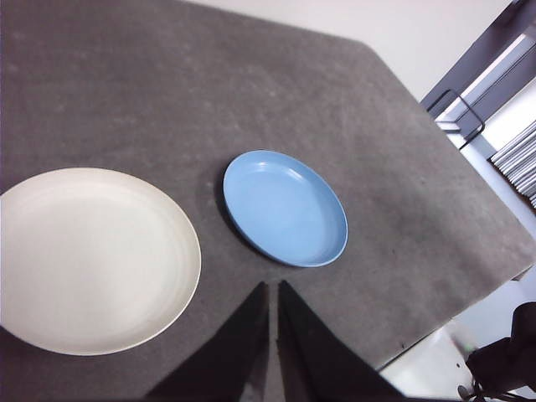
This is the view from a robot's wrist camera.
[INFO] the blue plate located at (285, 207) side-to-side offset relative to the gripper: Right by 0.015 m
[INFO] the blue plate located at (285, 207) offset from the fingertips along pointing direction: 0.414 m
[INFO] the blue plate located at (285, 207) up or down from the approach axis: Down
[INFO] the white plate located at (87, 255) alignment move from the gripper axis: Left by 0.189 m, then down by 0.115 m
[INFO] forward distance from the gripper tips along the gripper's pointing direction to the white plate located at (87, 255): 0.236 m
